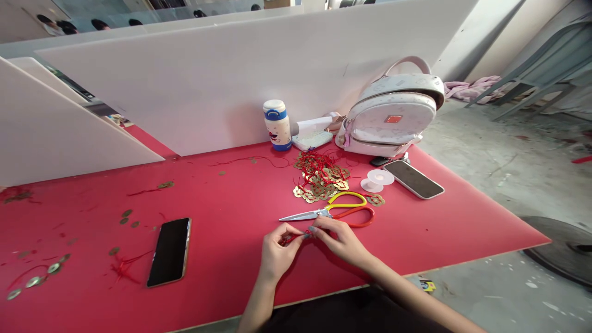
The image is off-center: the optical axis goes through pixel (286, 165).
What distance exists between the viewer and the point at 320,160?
18.32 inches

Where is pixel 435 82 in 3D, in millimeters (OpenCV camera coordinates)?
(335, -248, 329)

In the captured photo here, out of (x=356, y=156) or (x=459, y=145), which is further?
(x=459, y=145)

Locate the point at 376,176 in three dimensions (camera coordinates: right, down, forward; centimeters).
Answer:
(23.0, 3.6, 37.5)

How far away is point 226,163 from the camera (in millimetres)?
540

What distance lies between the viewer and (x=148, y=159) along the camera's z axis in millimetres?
562

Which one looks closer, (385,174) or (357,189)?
(385,174)

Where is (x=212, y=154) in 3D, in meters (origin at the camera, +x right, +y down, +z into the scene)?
(-0.298, -0.059, 0.586)

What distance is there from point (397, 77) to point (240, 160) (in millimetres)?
537

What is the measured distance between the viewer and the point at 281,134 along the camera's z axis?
47.0 cm

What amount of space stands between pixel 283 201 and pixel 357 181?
232 millimetres

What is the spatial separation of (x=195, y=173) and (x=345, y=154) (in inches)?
21.45

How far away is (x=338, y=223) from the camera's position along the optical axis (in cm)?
28.9

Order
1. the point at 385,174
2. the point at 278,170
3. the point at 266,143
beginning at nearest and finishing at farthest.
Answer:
the point at 385,174
the point at 278,170
the point at 266,143

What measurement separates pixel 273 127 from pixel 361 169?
328 mm

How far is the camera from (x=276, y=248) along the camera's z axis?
0.272m

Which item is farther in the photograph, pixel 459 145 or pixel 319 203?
pixel 459 145

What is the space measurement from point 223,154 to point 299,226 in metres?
0.443

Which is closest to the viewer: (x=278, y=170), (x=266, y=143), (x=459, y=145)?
(x=278, y=170)

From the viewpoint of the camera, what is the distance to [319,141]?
0.525 metres

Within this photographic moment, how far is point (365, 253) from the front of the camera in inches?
10.21

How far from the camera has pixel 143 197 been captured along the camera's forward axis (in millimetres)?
476

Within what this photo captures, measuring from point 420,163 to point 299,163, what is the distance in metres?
0.376
